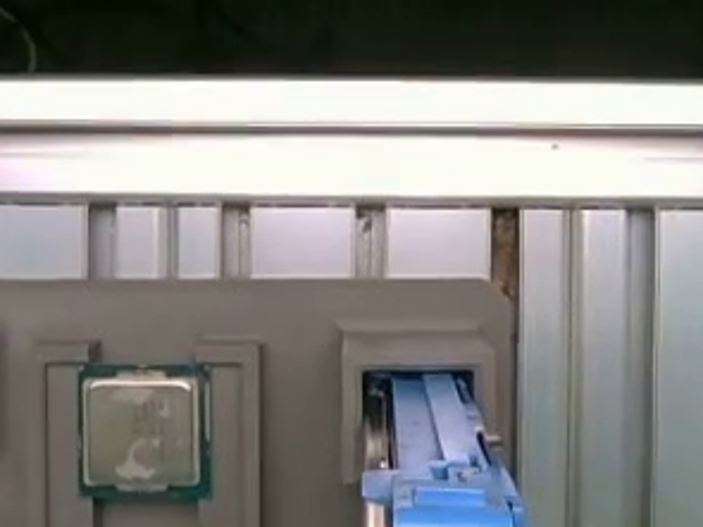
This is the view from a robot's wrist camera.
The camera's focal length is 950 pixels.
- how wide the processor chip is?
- I'd put it at 0.035 m.
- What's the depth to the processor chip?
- Maybe 0.259 m.
